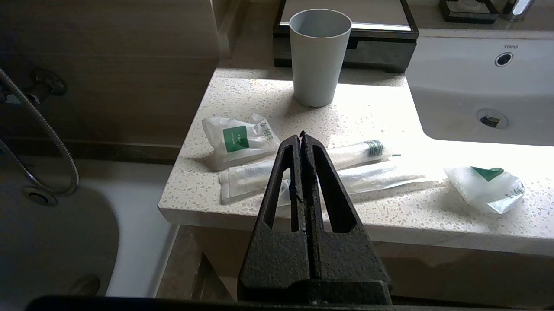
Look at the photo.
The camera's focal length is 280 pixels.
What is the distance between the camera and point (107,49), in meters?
0.521 m
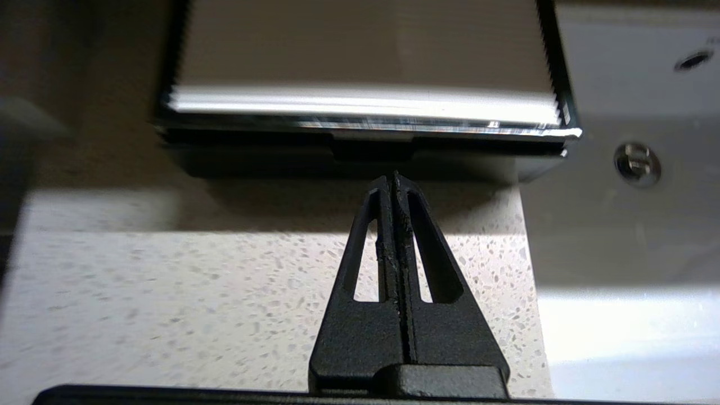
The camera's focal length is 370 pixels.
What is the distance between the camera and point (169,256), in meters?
0.224 m
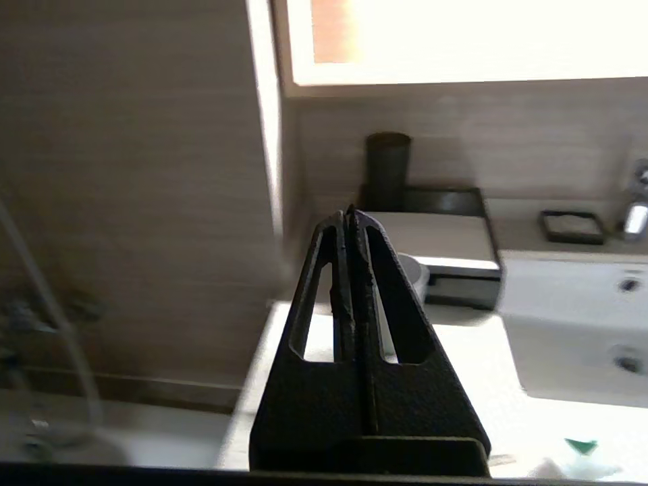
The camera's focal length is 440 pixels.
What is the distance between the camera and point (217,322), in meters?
0.769 m
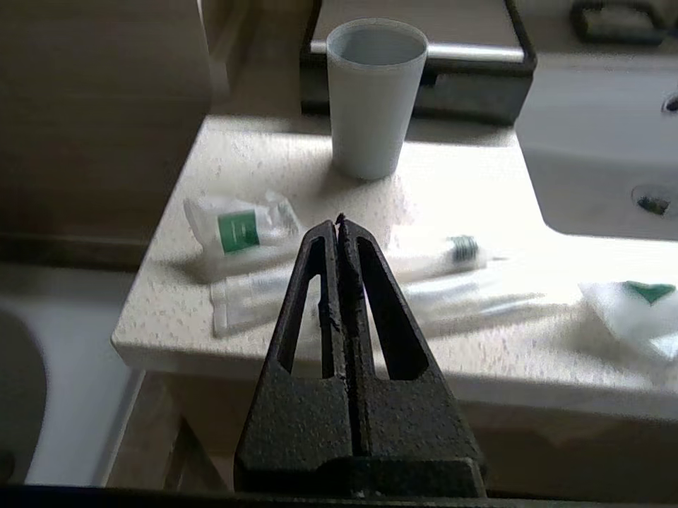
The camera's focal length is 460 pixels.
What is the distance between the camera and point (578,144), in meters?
0.661 m
